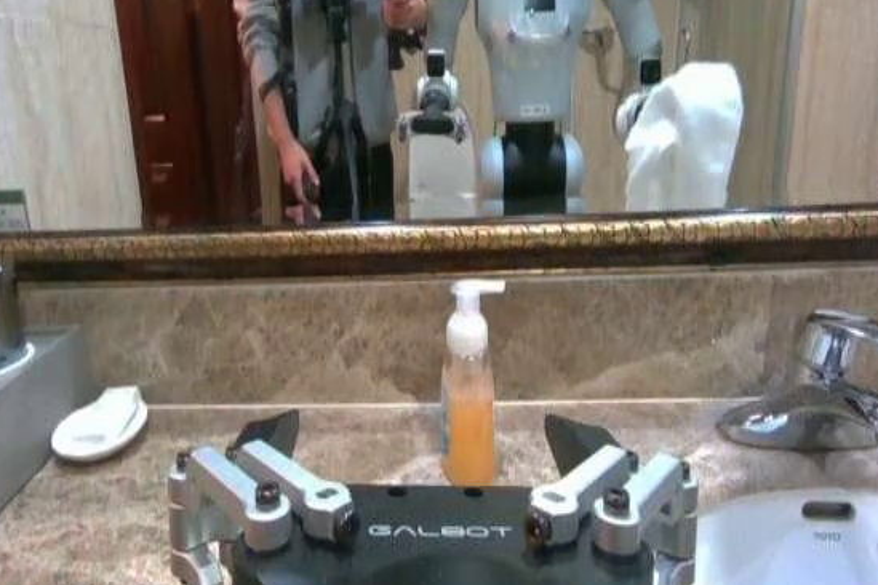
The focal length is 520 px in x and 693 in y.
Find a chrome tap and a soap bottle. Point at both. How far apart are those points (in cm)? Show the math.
Chrome tap: at (814, 395), depth ≈ 41.7 cm
Soap bottle: at (466, 381), depth ≈ 41.6 cm
Difference across the image ≈ 28.3 cm
Depth difference = 41.7 − 41.6 = 0.1 cm
Total distance = √(difference across the image² + depth difference²) = √(28.3² + 0.1²) = 28.3 cm
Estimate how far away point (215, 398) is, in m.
0.532
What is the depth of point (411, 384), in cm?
51.8
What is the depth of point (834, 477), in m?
0.423
